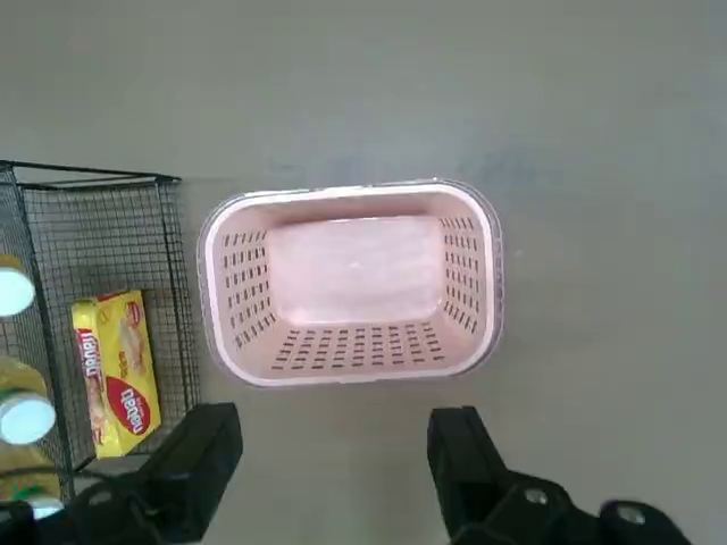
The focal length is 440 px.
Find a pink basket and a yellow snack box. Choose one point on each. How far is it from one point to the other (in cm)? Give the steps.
Pink basket: pixel (351, 285), depth ~ 60.3 cm
Yellow snack box: pixel (117, 368), depth ~ 55.5 cm
Gap across the image ~ 31.4 cm
Depth gap = 60.3 - 55.5 = 4.8 cm
Distance = sqrt(gap across the image**2 + depth gap**2) = sqrt(31.4**2 + 4.8**2) = 31.8 cm
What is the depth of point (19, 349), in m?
0.622
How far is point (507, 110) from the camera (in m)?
0.573
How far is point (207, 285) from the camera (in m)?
0.433
